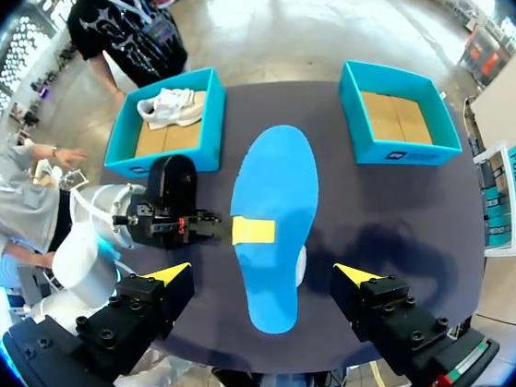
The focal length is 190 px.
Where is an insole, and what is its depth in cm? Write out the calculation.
Position in the image: (273, 183)
Opposite edges: (233, 221), (307, 235)
Size in the image = √((307 − 233)² + (235 − 221)²) = 75 px
Real size ≈ 7.4 cm
Depth = focal length × real size ÷ size in the image = 190 × 7.4 ÷ 75 = 18.7 cm
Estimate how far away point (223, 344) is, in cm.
45.3
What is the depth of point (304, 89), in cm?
59.4
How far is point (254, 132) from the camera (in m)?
0.577
